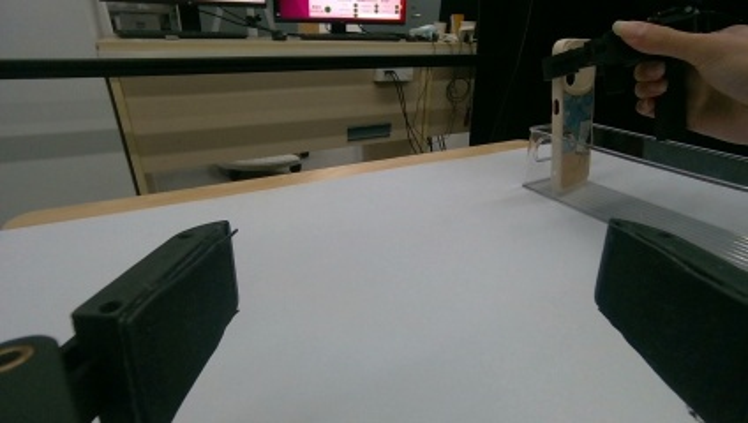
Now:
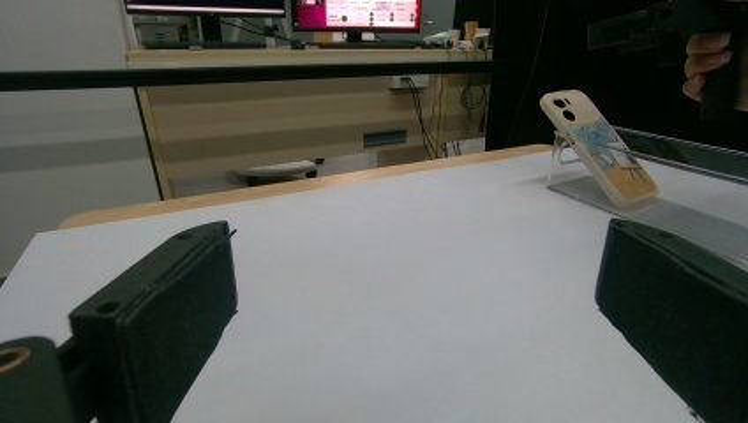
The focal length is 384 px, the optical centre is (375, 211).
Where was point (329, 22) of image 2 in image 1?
[311, 12]
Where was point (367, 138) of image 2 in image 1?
[351, 132]
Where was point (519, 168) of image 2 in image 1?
[496, 165]
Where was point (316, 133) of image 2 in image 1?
[298, 126]
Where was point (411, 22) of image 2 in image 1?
[396, 13]
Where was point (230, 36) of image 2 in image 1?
[210, 25]
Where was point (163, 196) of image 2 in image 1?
[139, 191]
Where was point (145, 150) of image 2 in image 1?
[119, 143]
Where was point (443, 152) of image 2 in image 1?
[428, 146]
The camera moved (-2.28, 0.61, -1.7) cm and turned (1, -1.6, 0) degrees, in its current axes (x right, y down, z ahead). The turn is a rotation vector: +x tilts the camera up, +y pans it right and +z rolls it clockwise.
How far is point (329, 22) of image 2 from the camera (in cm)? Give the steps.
Same point in image 1: (311, 12)
Lens distortion: small
Without the rotation = (311, 12) rotated by (-1, 1.6, 0) degrees = (322, 21)
Disparity in x = 322 - 329 = -7 px, too small to triangulate
Depth ≈ 174.4 cm
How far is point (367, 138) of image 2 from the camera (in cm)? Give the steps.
Same point in image 1: (351, 132)
Lens distortion: small
Without the rotation = (351, 132) rotated by (-1, 1.6, 0) degrees = (362, 139)
Disparity in x = 362 - 367 = -5 px, too small to triangulate
Depth ≈ 166.0 cm
